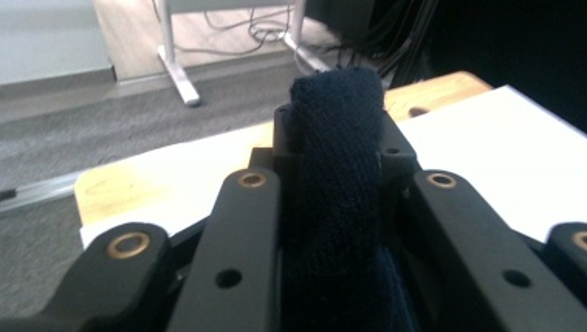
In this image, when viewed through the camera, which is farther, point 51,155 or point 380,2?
point 380,2

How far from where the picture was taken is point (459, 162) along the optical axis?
0.507m

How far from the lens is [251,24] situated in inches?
86.99

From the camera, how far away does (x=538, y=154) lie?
55.4cm

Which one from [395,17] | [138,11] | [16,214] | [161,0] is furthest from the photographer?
[138,11]

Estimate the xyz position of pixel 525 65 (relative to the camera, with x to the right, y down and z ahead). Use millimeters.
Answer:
(896, -385, 1251)

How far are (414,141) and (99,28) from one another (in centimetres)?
143.6

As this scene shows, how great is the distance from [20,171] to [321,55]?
159.2 centimetres

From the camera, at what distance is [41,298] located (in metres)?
0.887

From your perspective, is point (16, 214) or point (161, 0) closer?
point (16, 214)

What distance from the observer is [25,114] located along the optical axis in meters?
1.327

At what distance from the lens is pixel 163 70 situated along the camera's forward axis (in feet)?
5.522

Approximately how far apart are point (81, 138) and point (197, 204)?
114.5 centimetres

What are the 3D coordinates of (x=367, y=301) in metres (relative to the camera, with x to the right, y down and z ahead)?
(0.019, 0.035, 0.087)

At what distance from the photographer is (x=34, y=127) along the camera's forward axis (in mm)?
1285

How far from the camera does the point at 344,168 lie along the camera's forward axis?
85 millimetres

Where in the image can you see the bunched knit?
(336, 179)

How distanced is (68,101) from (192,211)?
136.4 cm
